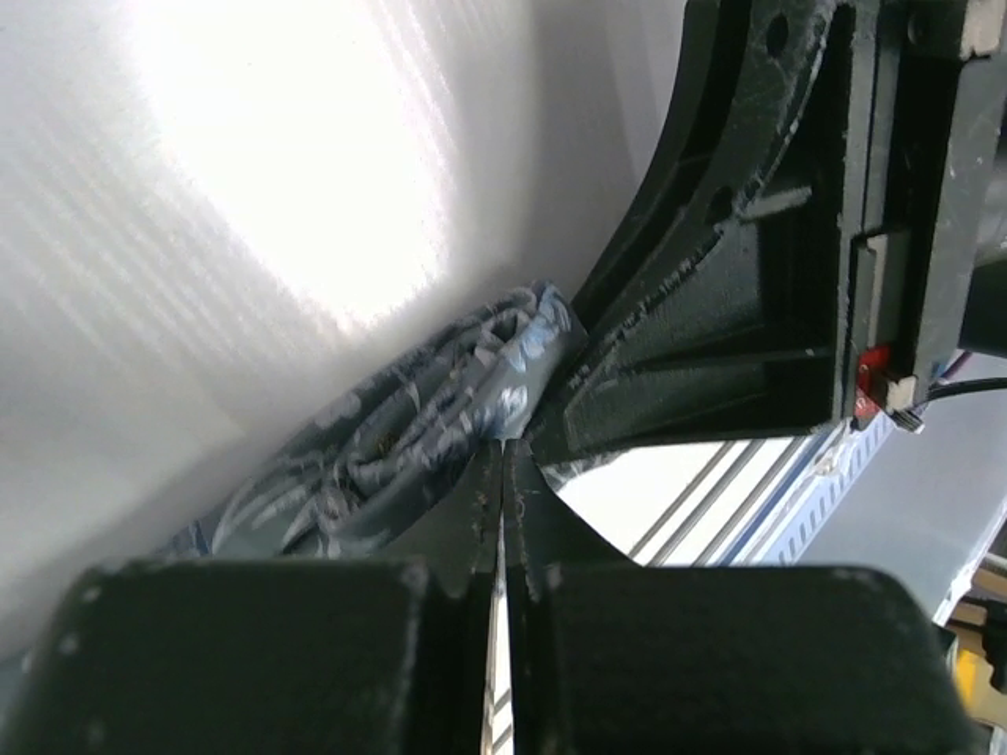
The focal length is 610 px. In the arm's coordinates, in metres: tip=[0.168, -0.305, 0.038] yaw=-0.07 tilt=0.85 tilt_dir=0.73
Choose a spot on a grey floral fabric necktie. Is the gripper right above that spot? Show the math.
Grey floral fabric necktie: pixel (386, 452)
Spot straight below the gripper: (442, 417)
Gap right in the picture ≈ -0.027 m
Gap up in the picture ≈ 0.005 m, ignoring height (the point only appears below the landing spot because of the viewpoint)
Picture right, in the arm's axes = (cos(yaw), sin(yaw)) = (cos(-0.07), sin(-0.07)) = (0.998, -0.070)
Picture up, in the arm's axes = (-sin(yaw), cos(yaw)) = (0.070, 0.998)
Move = gap right × picture right + gap up × picture up = -0.027 × (0.998, -0.070) + 0.005 × (0.070, 0.998) = (-0.027, 0.007) m
New position = tip + move = (0.168, -0.305) + (-0.027, 0.007) = (0.141, -0.298) m
Length of the move = √((-0.027)² + 0.007²) = 0.028 m
Lined up (within 0.02 m)? 0.028 ≥ 0.02, so no
